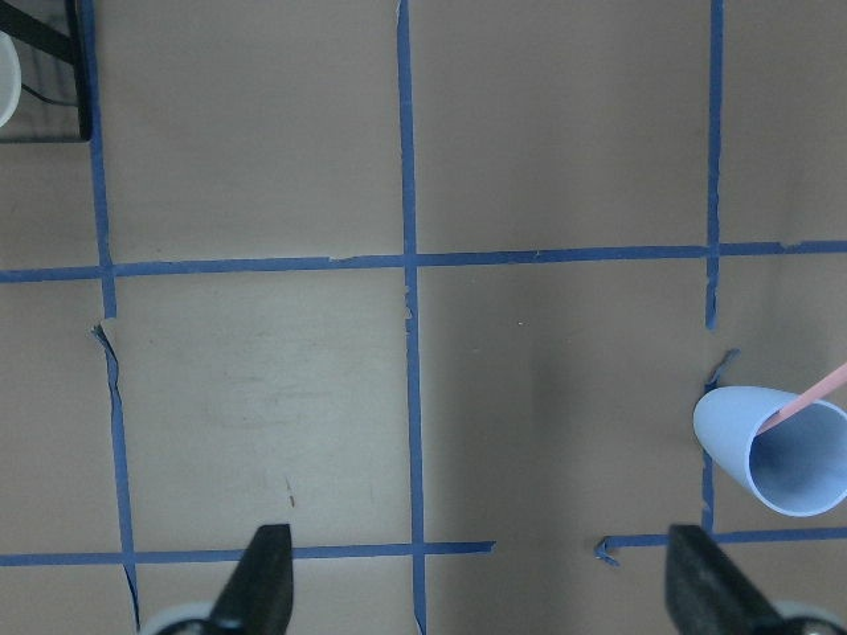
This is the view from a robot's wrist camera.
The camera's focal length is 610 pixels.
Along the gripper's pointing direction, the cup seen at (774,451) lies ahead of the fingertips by 0.303 meters.
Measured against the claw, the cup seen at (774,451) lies right.
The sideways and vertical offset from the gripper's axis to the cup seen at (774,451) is 0.251 meters right and 0.078 meters down.
